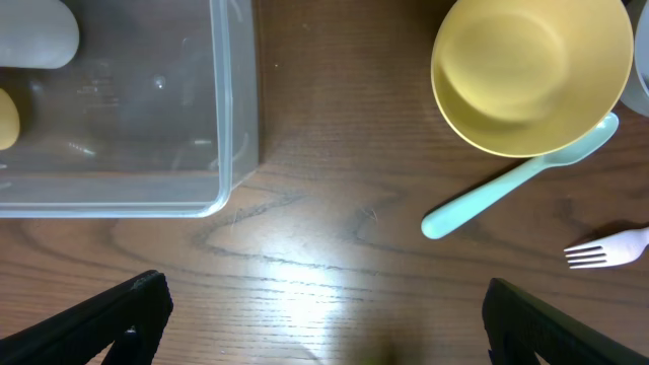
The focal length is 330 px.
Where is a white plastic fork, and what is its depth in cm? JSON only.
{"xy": [616, 249], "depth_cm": 25.5}
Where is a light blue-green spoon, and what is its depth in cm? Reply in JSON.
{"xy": [453, 214], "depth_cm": 26.8}
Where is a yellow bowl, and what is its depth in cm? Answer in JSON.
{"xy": [532, 56], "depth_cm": 24.3}
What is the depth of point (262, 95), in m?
0.274
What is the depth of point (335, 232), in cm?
28.7
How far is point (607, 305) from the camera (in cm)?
27.1
